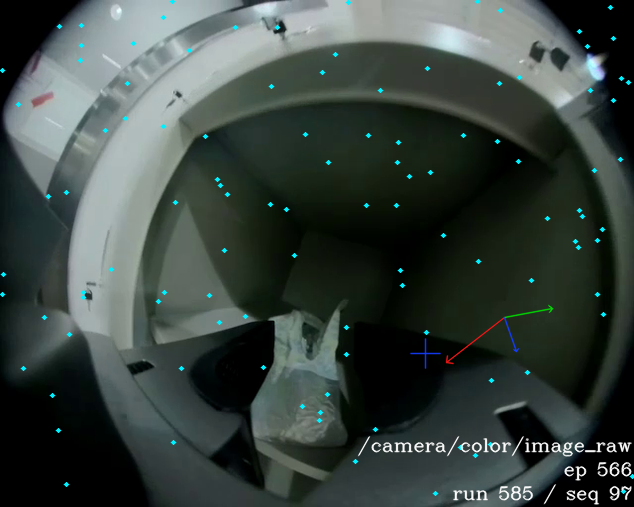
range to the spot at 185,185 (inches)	4.8
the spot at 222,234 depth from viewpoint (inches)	7.8
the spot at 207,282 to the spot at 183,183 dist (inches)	5.6
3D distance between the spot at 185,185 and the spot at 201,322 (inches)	7.0
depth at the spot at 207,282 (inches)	7.7
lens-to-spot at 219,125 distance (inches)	3.2
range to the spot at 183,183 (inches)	4.7
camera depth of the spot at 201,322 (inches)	6.7
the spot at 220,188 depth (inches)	6.6
